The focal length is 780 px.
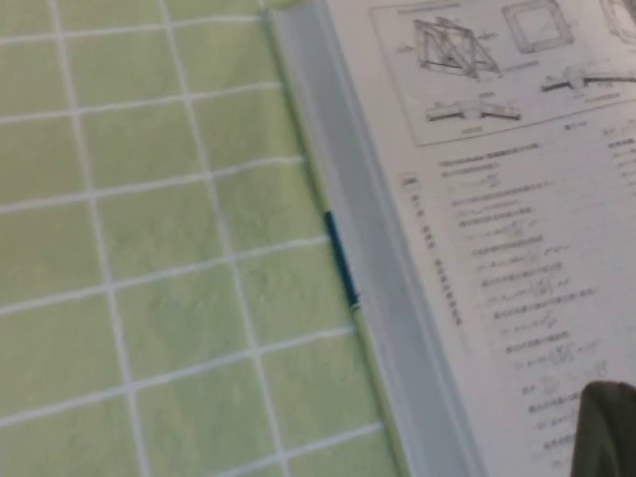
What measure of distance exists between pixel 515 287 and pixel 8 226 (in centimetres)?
21.5

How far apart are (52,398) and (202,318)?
6.4cm

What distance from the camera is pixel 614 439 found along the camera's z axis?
9.3cm

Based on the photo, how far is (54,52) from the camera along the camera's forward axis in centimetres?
36.6

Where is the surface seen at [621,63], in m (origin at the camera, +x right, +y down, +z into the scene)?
(0.165, -0.096, 0.430)

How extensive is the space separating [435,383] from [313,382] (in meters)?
0.05

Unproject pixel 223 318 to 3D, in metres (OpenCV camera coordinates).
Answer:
(-0.039, 0.033, 0.324)

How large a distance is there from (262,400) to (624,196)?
205 millimetres

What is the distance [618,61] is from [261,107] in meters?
0.20

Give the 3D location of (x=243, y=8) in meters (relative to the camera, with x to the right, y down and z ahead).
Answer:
(-0.038, -0.118, 0.405)

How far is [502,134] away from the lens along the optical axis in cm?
38.9

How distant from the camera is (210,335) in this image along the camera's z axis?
31.9 cm

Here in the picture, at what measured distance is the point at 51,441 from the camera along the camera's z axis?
28.8 centimetres

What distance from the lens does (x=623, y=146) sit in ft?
1.31

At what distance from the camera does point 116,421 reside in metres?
0.30

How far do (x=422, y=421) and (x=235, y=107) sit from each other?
169mm

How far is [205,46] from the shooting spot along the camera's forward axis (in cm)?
38.8

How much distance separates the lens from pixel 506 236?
14.14 inches
